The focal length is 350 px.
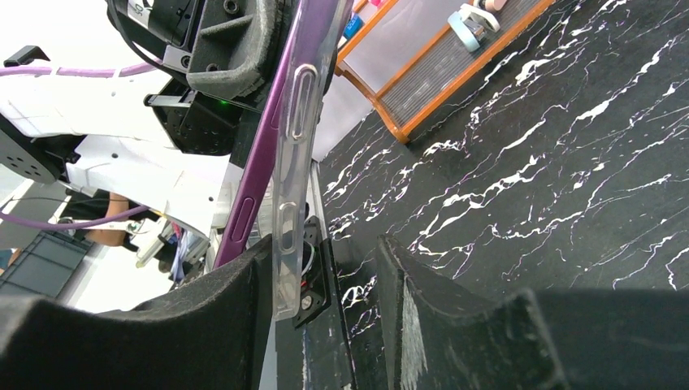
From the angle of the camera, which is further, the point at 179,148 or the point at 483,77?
the point at 483,77

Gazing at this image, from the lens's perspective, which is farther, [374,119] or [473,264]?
[374,119]

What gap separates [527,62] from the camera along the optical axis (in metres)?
0.44

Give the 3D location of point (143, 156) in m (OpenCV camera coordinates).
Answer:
(-0.248, -0.052, 0.429)

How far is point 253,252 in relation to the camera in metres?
0.12

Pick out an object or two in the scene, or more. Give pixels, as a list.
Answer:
- purple phone (262, 174)
- clear case (299, 155)

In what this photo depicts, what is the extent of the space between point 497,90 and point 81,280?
9.141 ft

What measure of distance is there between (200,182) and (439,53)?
1.421 feet

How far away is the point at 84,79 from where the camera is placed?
0.32 metres

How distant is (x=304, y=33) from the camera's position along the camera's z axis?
0.281ft

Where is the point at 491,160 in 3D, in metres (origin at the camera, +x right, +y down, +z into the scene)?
(0.164, -0.043, 0.395)

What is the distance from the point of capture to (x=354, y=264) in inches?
18.63

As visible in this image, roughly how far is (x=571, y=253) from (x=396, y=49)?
51.0 cm

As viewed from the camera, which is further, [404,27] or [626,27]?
[404,27]

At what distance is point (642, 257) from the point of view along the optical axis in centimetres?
24.2

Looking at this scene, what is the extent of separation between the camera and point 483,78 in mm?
491

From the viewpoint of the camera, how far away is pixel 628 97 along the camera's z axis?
1.034 ft

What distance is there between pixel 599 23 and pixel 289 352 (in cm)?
54.3
